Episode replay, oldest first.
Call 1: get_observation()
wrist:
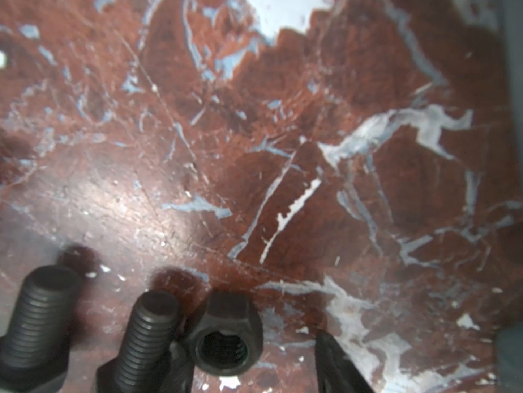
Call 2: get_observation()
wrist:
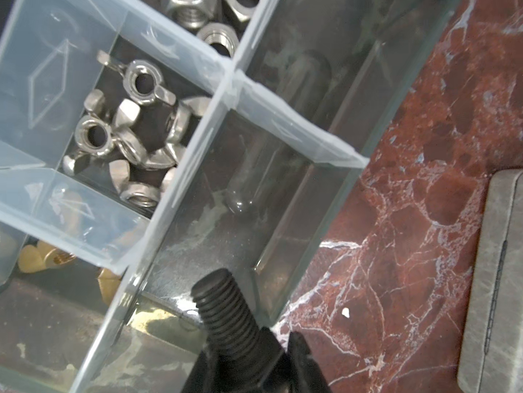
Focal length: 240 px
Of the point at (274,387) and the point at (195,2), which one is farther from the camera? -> the point at (195,2)
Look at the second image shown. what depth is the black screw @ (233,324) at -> 0.077 m
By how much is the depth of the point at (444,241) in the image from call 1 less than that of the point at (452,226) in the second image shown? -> 0.094 m
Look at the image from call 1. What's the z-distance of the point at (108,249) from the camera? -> 0.082 m
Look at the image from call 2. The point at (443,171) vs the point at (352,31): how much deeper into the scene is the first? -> 0.023 m
